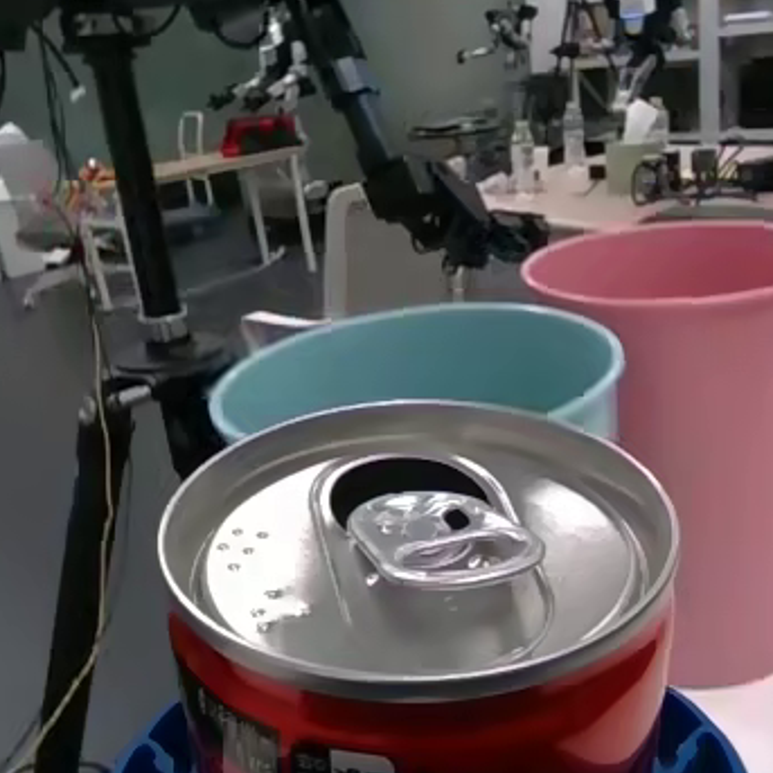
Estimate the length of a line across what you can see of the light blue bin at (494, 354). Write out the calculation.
True size: about 16.3 cm
Edges: (228, 373), (620, 371)
Apparent size = sqrt((620 - 228)^2 + (373 - 371)^2) = 392 px
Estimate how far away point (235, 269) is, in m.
5.423
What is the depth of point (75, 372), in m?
4.266
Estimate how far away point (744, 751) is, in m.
0.435
